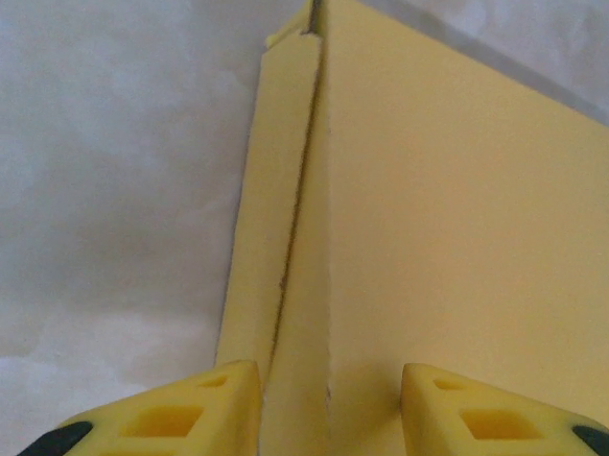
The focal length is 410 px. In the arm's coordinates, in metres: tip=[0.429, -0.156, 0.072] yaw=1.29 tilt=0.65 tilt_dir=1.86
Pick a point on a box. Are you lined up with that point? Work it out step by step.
Box: pixel (470, 219)
Where the gripper would land if lowered vertically: (330, 382)
Gap right in the picture: about 0.056 m
Gap up in the picture: about 0.034 m
Picture right, in the arm's axes = (cos(yaw), sin(yaw)) = (cos(1.29), sin(1.29)) = (0.277, 0.961)
Picture up, in the arm's axes = (-sin(yaw), cos(yaw)) = (-0.961, 0.277)
Move = gap right * picture right + gap up * picture up = 0.056 * (0.277, 0.961) + 0.034 * (-0.961, 0.277) = (-0.017, 0.063) m
New position = tip + move = (0.429, -0.156) + (-0.017, 0.063) = (0.412, -0.093) m
Distance to move = sqrt((-0.017)^2 + 0.063^2) = 0.065 m
Lined up (within 0.02 m)? 0.065 >= 0.02, so no
